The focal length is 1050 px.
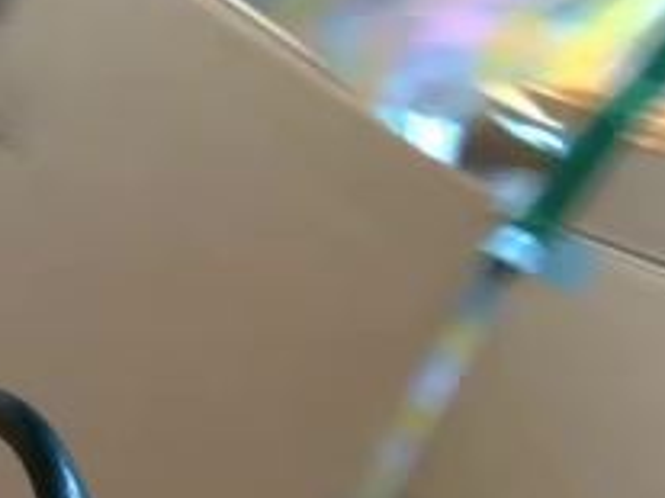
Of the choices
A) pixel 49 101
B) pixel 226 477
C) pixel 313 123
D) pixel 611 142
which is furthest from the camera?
pixel 611 142

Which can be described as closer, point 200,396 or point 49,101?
point 49,101

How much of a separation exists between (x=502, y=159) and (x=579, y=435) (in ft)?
0.953

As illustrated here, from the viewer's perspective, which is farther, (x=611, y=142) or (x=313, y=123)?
(x=611, y=142)

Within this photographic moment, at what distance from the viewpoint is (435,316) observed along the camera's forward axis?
3.353 ft

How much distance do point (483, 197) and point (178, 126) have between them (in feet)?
1.292

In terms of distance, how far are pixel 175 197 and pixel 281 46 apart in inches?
4.98

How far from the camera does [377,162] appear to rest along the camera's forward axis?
0.866 meters

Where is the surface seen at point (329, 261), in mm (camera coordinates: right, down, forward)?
(-6, 11, 866)

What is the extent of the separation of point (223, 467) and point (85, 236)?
0.284 metres

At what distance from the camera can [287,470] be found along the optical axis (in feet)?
3.062

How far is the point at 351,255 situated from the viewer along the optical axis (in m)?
0.885

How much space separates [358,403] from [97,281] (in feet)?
1.200

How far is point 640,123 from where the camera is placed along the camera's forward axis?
1073 mm

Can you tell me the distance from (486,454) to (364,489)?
12.1cm

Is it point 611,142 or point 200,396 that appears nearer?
point 200,396

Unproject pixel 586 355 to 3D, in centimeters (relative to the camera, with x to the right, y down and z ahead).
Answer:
(22.4, 9.9, 101.8)

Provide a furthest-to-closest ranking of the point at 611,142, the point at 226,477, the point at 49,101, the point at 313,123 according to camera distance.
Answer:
the point at 611,142 → the point at 226,477 → the point at 313,123 → the point at 49,101

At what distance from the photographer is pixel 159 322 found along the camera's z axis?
0.740 m

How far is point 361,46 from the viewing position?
130.1cm

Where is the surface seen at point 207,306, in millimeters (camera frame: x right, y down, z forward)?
(-94, 43, 773)

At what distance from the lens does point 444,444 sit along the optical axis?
1.059 m

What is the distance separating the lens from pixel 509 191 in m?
1.107
